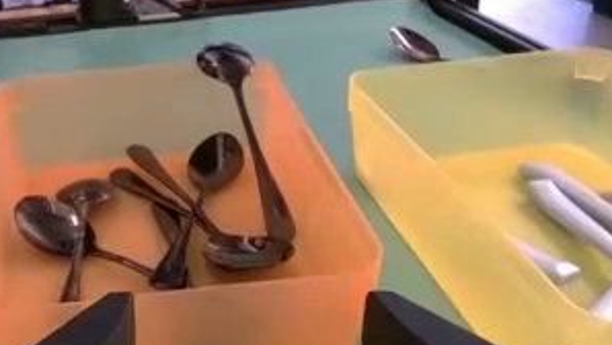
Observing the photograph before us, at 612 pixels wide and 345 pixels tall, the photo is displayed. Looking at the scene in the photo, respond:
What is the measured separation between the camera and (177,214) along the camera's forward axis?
0.413 meters

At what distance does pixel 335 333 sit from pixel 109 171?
251 millimetres

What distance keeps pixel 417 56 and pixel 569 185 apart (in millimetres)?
277

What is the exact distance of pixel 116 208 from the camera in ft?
1.392

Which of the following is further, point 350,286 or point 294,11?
point 294,11

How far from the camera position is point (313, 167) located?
372 mm

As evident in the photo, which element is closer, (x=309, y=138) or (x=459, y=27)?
(x=309, y=138)

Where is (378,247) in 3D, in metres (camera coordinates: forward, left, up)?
(0.276, -0.028, -0.031)

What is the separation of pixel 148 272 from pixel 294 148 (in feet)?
0.374

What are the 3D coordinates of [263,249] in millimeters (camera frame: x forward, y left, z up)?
(360, 24, -42)

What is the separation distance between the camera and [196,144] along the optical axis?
19.39 inches

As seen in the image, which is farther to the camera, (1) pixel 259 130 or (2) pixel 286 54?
(2) pixel 286 54

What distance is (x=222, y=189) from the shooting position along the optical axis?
45.2 centimetres

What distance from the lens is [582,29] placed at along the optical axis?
3.878 meters

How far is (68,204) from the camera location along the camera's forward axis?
0.395 m

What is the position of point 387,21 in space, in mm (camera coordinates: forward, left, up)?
(834, -92, 179)

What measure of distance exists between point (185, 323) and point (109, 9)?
22.76 inches

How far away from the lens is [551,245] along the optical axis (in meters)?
0.419

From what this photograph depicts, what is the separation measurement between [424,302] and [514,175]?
0.166 metres

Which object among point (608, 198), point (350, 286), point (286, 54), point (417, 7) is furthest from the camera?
point (417, 7)

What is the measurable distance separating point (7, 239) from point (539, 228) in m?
0.326

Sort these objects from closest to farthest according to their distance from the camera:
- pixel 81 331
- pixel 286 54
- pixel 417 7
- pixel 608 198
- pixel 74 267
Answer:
pixel 81 331, pixel 74 267, pixel 608 198, pixel 286 54, pixel 417 7

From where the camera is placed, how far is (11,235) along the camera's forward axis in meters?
0.384
